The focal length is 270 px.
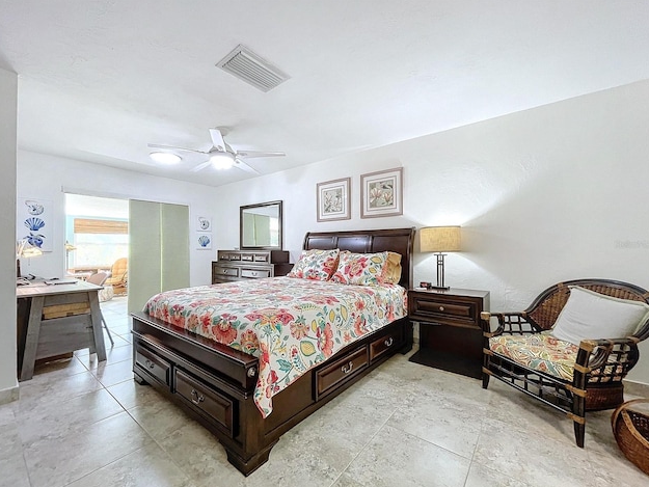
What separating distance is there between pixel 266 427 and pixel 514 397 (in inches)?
79.0

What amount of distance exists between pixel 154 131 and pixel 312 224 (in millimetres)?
2502

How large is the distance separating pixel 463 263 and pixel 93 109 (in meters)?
4.30

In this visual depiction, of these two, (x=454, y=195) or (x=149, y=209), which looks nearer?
(x=454, y=195)

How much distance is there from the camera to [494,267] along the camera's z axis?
2999mm

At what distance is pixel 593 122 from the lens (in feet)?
8.23

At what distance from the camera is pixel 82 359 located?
3.01m

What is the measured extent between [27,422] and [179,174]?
4.26 meters

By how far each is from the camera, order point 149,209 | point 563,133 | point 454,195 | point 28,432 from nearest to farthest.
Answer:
point 28,432
point 563,133
point 454,195
point 149,209

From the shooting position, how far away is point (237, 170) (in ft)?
16.3

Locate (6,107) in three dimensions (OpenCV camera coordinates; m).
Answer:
(-2.55, -1.09, 2.17)

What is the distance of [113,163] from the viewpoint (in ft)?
14.7

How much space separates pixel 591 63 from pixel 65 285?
18.1ft

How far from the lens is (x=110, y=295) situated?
6.76 m

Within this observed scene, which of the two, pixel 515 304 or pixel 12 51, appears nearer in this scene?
pixel 12 51

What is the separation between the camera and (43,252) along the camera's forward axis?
3.90 m

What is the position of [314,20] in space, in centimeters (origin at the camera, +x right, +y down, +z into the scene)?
(-7, -137, 168)

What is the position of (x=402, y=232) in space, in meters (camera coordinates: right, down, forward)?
(1.01, -0.15, 3.55)

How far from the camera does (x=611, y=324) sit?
1979mm

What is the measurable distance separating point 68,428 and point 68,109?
2.91 m

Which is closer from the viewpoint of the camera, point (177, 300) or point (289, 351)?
point (289, 351)

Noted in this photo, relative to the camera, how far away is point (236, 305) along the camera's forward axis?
6.53 feet

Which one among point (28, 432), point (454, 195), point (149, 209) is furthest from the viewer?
point (149, 209)
